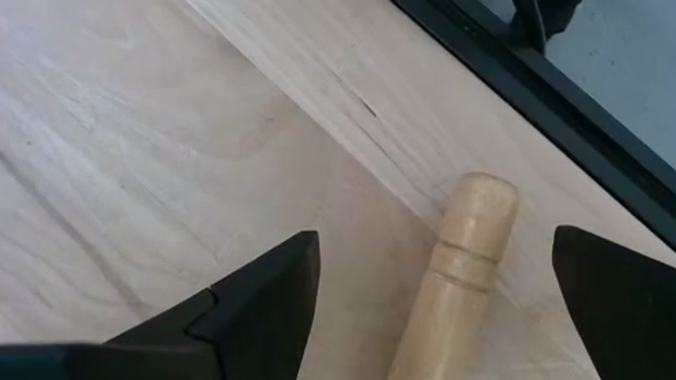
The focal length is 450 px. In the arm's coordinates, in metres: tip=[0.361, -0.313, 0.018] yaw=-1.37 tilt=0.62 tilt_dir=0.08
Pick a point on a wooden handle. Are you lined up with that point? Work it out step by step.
Wooden handle: at (450, 292)
Spot straight below the gripper: (430, 245)
Gap right in the image ≈ 0.004 m
Gap up in the image ≈ -0.012 m
Image right, in the arm's axes = (cos(yaw), sin(yaw)) = (cos(-1.37), sin(-1.37)) = (0.199, -0.980)
Image up, in the arm's axes = (-sin(yaw), cos(yaw)) = (0.980, 0.199)
Move = gap right × image right + gap up × image up = 0.004 × (0.199, -0.980) + (-0.012) × (0.980, 0.199) = (-0.011, -0.006) m
New position = tip + move = (0.361, -0.313) + (-0.011, -0.006) = (0.350, -0.319) m
Length of the move = √((-0.011)² + (-0.006)²) = 0.013 m
Lined up (within 0.02 m)? 0.013 < 0.02, so yes
